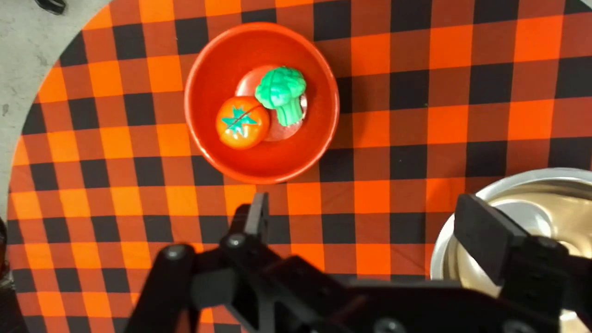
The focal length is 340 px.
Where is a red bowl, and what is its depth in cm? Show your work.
Pixel: (255, 45)
Edge pixels: (226, 31), (297, 174)
Apparent size = sqrt((297 - 226)**2 + (174 - 31)**2) = 160 px
Actual size ~ 17.0 cm
Distance from the camera = focal length * actual size / apparent size = 340 * 17.0 / 160 = 36.1 cm
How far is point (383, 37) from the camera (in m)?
0.365
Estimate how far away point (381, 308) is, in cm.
7.9
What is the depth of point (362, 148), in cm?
39.3
